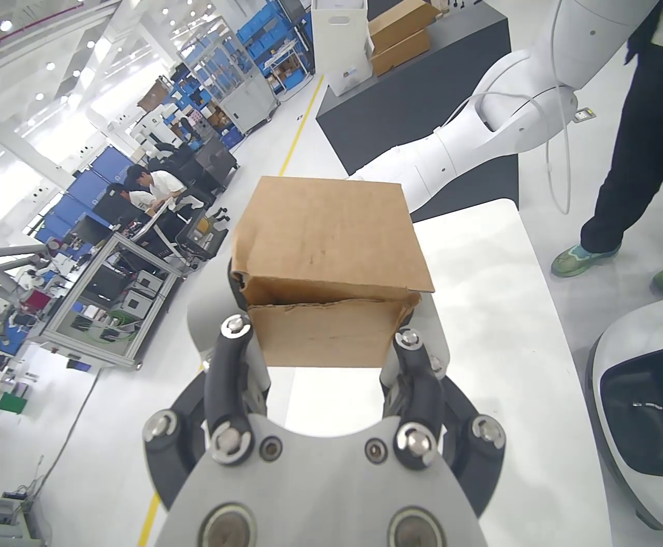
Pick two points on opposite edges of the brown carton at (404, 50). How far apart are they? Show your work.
Physical size ≈ 21.1 cm
Opposite edges: (373, 66), (428, 38)
Apparent size = √((428 - 373)² + (66 - 38)²) = 62 px
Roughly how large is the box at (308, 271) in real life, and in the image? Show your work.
Physical size ≈ 7.9 cm
Opposite edges: (232, 270), (428, 274)
Apparent size = √((428 - 232)² + (274 - 270)²) = 196 px
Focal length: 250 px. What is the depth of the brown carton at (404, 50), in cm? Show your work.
Distance from the camera = focal length × physical size / apparent size = 250 × 21.1 / 62 = 85.1 cm
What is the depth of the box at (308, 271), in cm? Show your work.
Distance from the camera = focal length × physical size / apparent size = 250 × 7.9 / 196 = 10.1 cm
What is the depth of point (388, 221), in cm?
12.5
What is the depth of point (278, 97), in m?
6.294
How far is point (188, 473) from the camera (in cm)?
6.3
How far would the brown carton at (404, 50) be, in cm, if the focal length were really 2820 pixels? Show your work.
Distance from the camera = focal length × physical size / apparent size = 2820 × 21.1 / 62 = 959.7 cm
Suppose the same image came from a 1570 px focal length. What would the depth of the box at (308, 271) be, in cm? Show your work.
Distance from the camera = focal length × physical size / apparent size = 1570 × 7.9 / 196 = 63.3 cm
